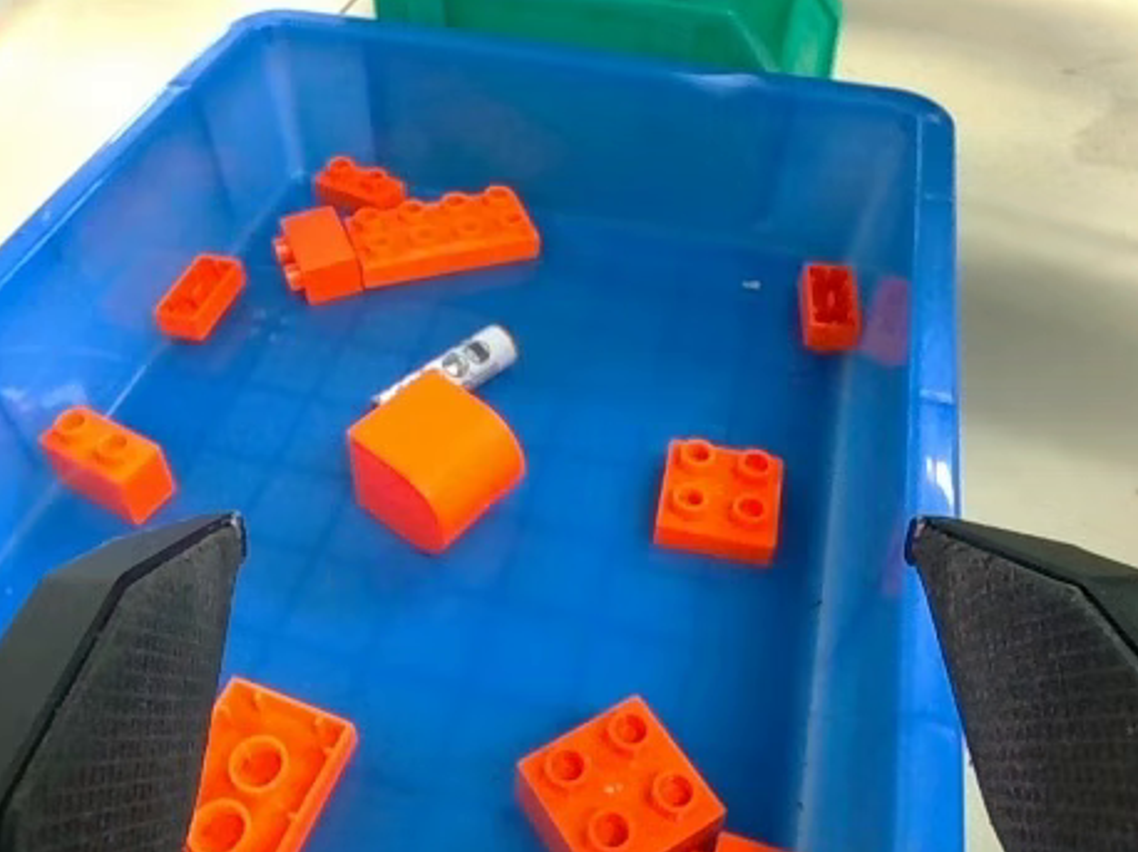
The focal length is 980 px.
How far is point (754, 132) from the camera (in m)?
0.312
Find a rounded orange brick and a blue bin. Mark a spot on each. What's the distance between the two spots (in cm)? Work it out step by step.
Rounded orange brick: at (436, 465), depth: about 23.9 cm
Blue bin: at (925, 388), depth: about 20.5 cm
Difference across the image: about 10.6 cm
Depth difference = 23.9 - 20.5 = 3.4 cm
Distance = sqrt(difference across the image^2 + depth difference^2) = sqrt(10.6^2 + 3.4^2) = 11.1 cm
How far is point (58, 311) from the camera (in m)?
0.258
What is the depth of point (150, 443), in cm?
25.4
